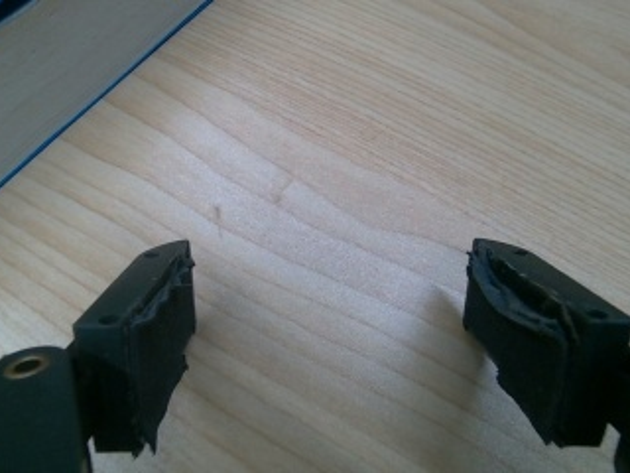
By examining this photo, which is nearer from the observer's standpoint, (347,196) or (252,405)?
(252,405)

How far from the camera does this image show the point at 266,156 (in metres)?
0.128

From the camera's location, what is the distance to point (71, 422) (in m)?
0.050

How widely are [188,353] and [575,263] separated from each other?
0.342 feet

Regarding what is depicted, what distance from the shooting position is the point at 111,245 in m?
0.112

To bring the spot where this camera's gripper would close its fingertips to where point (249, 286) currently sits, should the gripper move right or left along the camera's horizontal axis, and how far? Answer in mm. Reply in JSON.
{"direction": "left", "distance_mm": 20}

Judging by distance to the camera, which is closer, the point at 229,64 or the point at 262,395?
the point at 262,395

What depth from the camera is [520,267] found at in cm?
8.1

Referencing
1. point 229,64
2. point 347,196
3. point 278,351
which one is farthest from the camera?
point 229,64

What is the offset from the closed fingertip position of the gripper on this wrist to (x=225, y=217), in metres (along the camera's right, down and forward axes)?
(-0.028, -0.014, 0.005)

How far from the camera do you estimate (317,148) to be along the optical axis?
0.429 ft

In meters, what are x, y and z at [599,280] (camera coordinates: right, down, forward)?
(0.075, 0.012, 0.116)

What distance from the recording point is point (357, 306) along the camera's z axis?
0.109 meters

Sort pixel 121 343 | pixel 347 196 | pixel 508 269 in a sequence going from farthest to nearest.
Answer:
pixel 347 196
pixel 508 269
pixel 121 343

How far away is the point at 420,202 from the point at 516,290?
4.9 cm

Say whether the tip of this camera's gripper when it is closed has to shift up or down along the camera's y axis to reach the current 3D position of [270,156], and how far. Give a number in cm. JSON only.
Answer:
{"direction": "up", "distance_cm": 3.3}

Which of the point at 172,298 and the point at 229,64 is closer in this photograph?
the point at 172,298

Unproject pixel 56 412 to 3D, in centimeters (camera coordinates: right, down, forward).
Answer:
(-3.3, 2.2, 5.2)

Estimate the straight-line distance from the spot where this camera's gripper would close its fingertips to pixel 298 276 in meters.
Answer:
0.008

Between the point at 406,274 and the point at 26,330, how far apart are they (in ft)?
0.315

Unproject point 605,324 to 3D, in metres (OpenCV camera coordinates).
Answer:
(0.042, 0.013, 0.063)

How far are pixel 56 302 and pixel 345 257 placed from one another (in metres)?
0.075

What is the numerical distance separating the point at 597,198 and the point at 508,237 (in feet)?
0.106

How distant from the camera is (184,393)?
96mm

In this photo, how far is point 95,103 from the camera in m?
0.135

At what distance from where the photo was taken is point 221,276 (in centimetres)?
11.0

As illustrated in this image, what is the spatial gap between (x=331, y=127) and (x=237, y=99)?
0.032 metres
